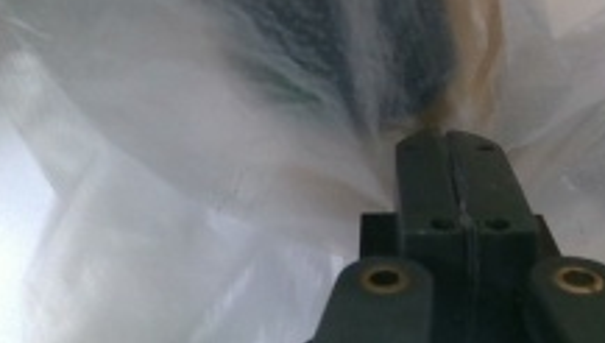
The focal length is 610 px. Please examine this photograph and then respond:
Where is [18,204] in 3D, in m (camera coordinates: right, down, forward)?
(-0.071, 0.008, 0.165)

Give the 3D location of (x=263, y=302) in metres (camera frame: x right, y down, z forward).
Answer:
(-0.008, 0.028, 0.132)

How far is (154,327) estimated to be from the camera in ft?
0.43

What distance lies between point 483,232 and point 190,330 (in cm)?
7.4

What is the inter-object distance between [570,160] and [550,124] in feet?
0.04

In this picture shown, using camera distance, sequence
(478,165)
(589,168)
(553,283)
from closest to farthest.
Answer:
1. (553,283)
2. (478,165)
3. (589,168)

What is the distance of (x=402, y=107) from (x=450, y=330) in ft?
0.16

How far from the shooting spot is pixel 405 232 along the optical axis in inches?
3.05

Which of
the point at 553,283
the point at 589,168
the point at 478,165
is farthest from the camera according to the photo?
the point at 589,168

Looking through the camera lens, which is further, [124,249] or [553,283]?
[124,249]

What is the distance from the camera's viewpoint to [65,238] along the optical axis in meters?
0.15

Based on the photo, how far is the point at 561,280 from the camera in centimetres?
6.6

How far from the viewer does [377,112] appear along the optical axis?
11.3cm

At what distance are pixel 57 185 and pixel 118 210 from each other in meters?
0.02

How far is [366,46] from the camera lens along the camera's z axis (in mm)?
103

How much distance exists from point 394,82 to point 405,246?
1.60 inches

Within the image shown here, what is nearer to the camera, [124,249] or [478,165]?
[478,165]

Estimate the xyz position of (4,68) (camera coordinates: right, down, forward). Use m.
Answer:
(-0.092, -0.033, 0.204)

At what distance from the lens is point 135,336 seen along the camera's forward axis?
0.13 m

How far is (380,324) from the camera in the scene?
2.44 inches

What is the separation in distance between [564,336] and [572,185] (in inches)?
3.21

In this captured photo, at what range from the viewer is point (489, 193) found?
0.08 m
